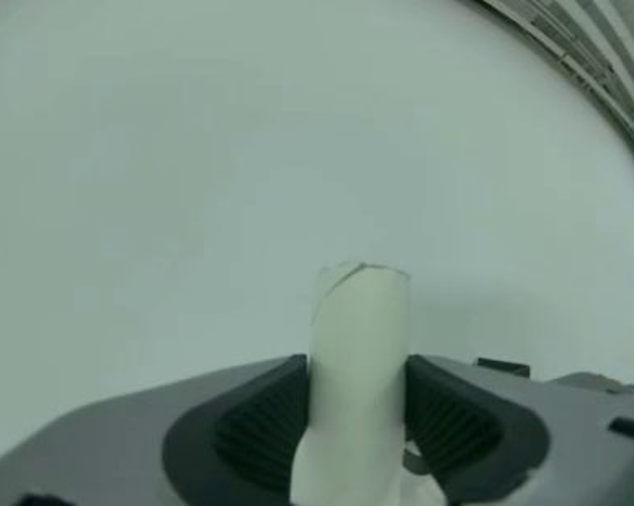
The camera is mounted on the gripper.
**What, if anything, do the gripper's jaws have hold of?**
The gripper is holding a pale, rolled-up cylinder.

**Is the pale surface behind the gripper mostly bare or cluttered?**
The pale surface is mostly bare.

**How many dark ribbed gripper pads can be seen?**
Two pads.

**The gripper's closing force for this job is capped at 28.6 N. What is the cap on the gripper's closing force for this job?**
The closing force is capped at 28.6 N.

**Could you tell me how far apart the old roll at pixel (x=358, y=364) and the spot at (x=147, y=152) really are?**
About 33.4 cm apart.

**Quick one: depth of the old roll at pixel (x=358, y=364)?**
The camera is 10.2 cm from the old roll at pixel (x=358, y=364).

**What's the spatial distance between the spot at (x=139, y=319) and the spot at (x=365, y=180)?**
Estimated: 31.4 cm.

